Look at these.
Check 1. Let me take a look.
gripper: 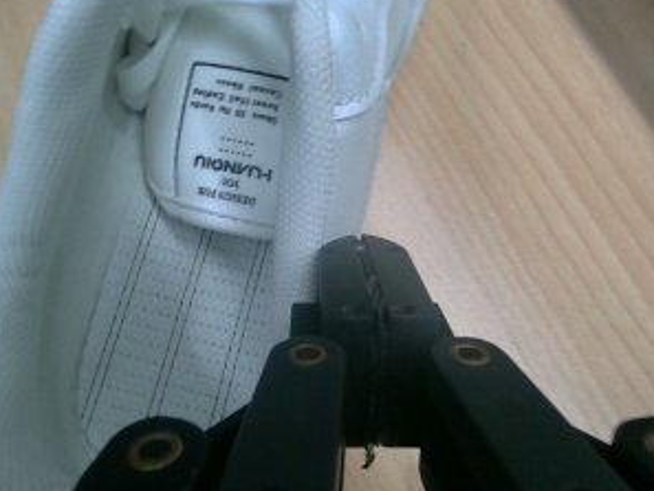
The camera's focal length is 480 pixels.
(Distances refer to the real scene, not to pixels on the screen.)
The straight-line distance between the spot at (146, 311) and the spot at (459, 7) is 0.182 m.
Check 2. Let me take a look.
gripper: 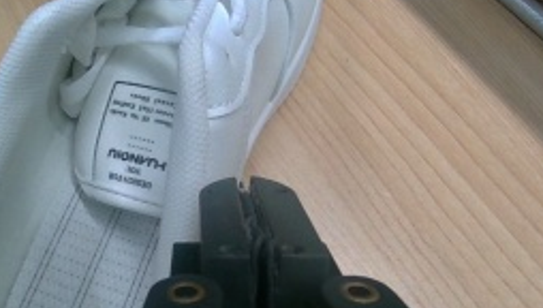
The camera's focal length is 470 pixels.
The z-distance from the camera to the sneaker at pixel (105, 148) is 0.164 m.
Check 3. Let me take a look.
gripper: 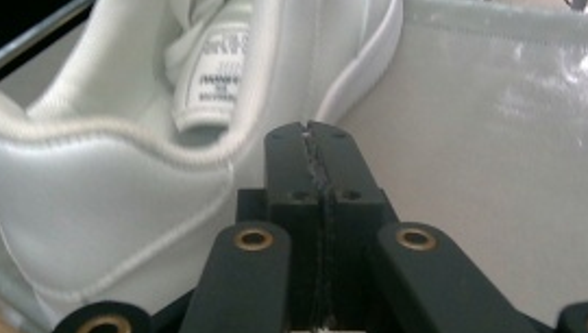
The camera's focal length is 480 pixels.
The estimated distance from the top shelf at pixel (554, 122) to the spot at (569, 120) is 0.007 m.
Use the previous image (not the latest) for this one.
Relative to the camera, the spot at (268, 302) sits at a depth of 0.078 m.
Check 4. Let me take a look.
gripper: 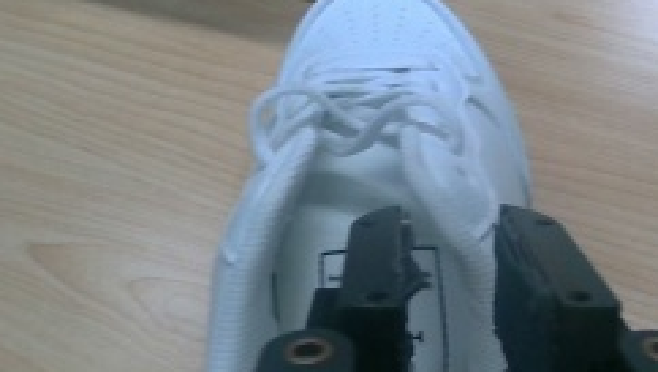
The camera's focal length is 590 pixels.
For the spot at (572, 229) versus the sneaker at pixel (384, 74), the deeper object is the spot at (572, 229).
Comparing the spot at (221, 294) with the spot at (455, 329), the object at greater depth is the spot at (455, 329).
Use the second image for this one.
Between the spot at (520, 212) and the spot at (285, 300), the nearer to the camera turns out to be the spot at (285, 300).
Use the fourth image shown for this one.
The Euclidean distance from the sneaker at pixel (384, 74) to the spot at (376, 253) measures 0.122 m.
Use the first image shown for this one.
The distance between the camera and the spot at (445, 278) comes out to 0.182 m.
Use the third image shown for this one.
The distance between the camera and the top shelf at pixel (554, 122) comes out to 0.216 m.
